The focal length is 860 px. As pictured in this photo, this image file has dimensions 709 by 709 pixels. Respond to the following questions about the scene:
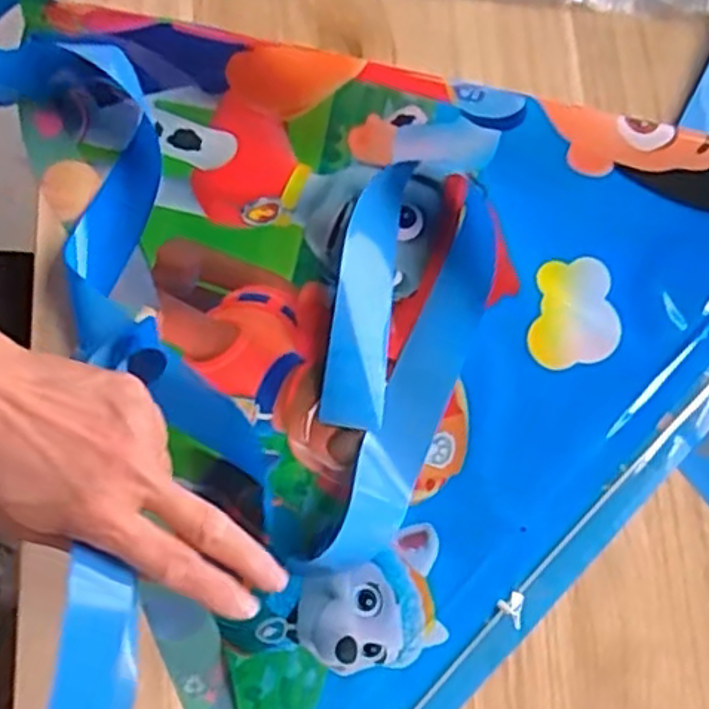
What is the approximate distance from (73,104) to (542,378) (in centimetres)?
31.0

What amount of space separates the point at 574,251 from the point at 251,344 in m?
0.19

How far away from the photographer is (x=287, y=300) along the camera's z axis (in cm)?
47.9

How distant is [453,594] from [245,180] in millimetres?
259

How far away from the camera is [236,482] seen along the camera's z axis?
1.456 feet

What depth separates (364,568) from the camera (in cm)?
43.0

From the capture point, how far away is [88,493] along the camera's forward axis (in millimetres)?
333

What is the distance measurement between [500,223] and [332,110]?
0.12 meters

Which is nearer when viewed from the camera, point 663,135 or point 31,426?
point 31,426

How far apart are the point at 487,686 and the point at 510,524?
82mm

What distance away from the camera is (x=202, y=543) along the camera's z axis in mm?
364

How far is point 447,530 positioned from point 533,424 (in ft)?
0.25

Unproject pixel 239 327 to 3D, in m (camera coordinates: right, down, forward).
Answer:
(-0.064, -0.013, 0.468)

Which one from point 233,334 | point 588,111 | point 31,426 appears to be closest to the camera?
point 31,426

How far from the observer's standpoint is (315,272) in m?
0.49

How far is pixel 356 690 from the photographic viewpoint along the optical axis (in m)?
0.41

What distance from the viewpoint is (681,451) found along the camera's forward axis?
468mm

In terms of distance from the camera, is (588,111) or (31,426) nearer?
(31,426)

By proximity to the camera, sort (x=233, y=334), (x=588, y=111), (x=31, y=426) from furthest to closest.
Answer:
1. (x=588, y=111)
2. (x=233, y=334)
3. (x=31, y=426)

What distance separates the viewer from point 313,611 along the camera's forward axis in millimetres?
419

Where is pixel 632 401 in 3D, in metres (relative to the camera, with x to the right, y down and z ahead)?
(0.150, 0.028, 0.474)

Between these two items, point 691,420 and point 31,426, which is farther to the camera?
point 691,420

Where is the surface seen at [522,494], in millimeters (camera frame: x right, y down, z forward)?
(87, 75, 451)
